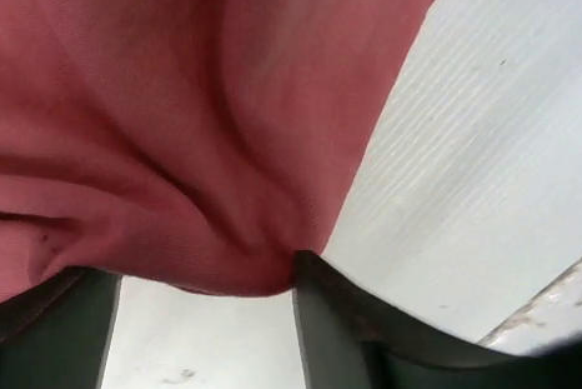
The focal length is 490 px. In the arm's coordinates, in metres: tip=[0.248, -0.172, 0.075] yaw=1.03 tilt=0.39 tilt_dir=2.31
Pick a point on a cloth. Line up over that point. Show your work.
Cloth: pixel (121, 83)
Spot straight below the gripper: (205, 258)
Offset right in the image: about -0.020 m
Offset up in the image: about 0.055 m
Image right, in the arm's axes = (cos(yaw), sin(yaw)) = (cos(1.03), sin(1.03)) = (0.515, 0.857)
Image up, in the arm's axes = (-sin(yaw), cos(yaw)) = (-0.857, 0.515)
Move = offset right * image right + offset up * image up = -0.020 * (0.515, 0.857) + 0.055 * (-0.857, 0.515) = (-0.057, 0.011) m
New position = tip + move = (0.248, -0.172) + (-0.057, 0.011) = (0.191, -0.161) m
Distance to move = sqrt((-0.057)^2 + 0.011^2) = 0.058 m
Already lined up (within 0.02 m)? 0.058 >= 0.02, so no
